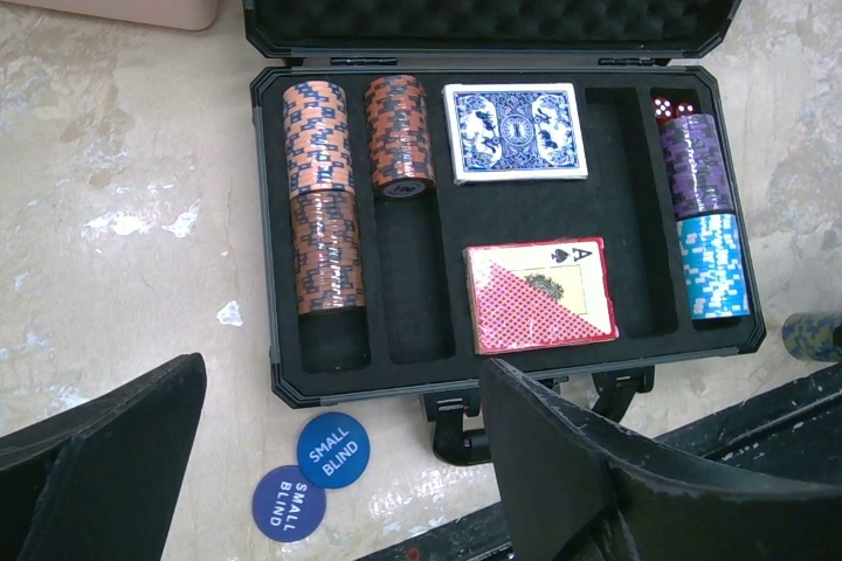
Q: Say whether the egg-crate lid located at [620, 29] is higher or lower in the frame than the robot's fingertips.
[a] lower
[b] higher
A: [b]
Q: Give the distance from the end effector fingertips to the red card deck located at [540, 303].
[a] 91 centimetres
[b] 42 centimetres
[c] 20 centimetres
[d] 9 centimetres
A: [c]
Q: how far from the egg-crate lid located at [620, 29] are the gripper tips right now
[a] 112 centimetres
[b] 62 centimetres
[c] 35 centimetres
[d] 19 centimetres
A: [c]
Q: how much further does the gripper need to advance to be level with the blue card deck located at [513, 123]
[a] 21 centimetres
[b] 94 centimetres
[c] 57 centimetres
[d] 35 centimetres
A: [a]
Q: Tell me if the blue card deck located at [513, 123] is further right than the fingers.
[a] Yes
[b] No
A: [a]
